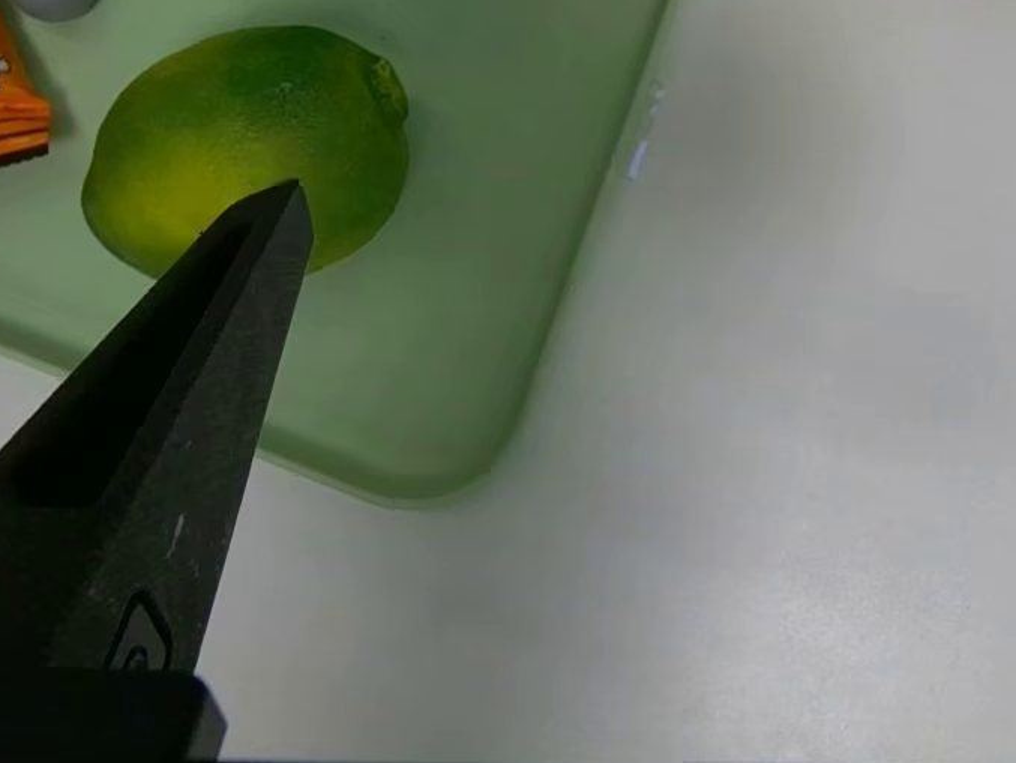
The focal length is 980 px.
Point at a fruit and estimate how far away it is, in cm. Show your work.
Location: (263, 108)
Edges: (93, 155), (407, 146)
Span in pixels = √((407 − 93)² + (155 − 146)²) = 314 px
Physical span ≈ 7.7 cm
Depth = focal length × physical span / span in pixels = 980 × 7.7 / 314 = 24.0 cm
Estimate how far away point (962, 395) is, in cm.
27.3
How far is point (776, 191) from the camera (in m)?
0.281
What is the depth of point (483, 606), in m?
0.278
